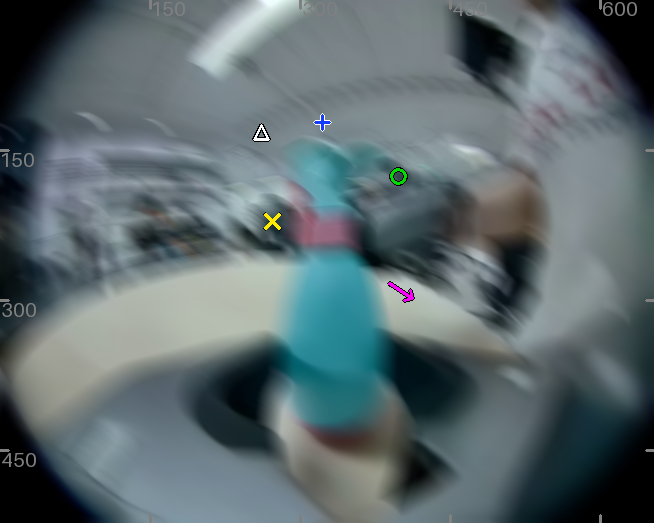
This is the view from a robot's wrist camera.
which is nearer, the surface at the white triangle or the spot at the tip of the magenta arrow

The spot at the tip of the magenta arrow sits closer.

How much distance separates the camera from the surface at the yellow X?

I'd say 6.4ft.

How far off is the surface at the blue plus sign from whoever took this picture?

7.4ft, roughly.

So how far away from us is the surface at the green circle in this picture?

Roughly 0.5ft from the viewpoint.

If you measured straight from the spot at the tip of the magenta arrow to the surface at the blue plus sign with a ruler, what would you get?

roughly 10.8ft

